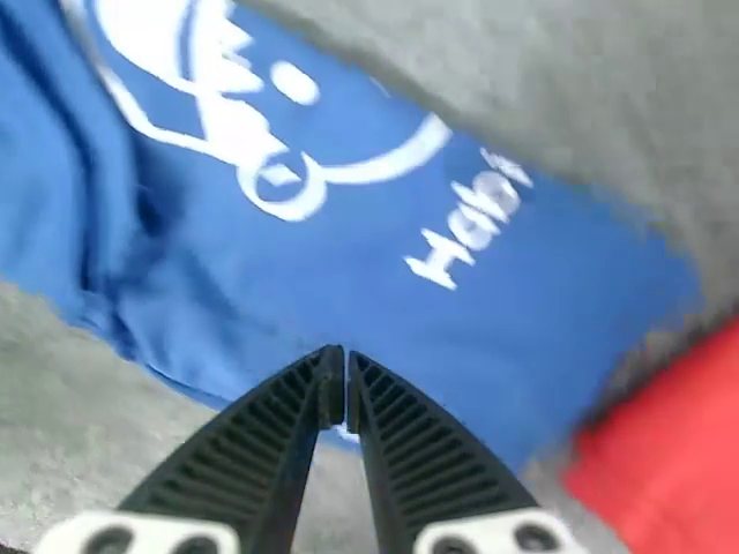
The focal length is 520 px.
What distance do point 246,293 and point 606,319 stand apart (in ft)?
0.497

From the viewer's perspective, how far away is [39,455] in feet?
0.822

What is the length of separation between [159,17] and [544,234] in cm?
15.9

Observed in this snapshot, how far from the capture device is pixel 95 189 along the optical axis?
7.84 inches

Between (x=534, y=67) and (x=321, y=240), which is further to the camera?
(x=321, y=240)

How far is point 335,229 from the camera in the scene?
0.674 ft

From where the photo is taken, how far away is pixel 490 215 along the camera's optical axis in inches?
8.00

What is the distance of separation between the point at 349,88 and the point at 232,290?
0.093 metres

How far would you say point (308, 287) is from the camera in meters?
0.215

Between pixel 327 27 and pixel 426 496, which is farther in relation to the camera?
pixel 327 27

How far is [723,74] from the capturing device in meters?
0.184

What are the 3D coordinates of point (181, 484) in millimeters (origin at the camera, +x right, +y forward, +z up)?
(-32, 84, -33)

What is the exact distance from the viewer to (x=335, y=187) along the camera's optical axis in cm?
19.9

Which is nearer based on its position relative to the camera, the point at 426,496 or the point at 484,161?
the point at 426,496

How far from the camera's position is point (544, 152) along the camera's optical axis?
0.194 m

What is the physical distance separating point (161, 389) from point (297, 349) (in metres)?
0.066

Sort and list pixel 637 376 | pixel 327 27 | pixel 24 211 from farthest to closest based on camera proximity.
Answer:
1. pixel 637 376
2. pixel 24 211
3. pixel 327 27

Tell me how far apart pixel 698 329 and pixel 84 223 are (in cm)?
25.5

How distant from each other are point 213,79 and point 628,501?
22.0cm

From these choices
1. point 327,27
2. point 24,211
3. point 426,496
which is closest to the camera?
point 426,496

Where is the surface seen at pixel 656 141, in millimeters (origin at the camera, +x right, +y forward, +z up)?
(102, 193, 50)

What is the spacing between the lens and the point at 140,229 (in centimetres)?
20.6

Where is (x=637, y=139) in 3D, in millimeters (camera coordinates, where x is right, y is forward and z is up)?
(95, 193, 51)
